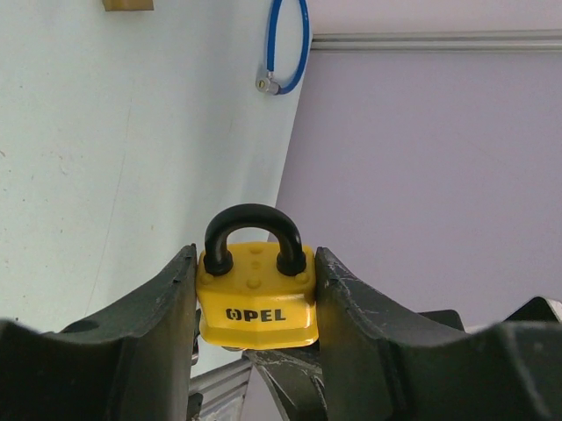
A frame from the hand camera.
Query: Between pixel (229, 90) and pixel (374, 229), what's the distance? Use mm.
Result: 402 millimeters.
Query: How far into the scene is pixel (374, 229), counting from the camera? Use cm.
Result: 76.5 centimeters.
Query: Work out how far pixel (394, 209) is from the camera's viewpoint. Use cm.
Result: 76.0 centimeters.
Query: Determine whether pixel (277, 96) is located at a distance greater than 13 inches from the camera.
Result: Yep.
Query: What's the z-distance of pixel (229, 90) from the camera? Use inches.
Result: 21.4 inches.
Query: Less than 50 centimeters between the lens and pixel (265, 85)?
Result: Nope.
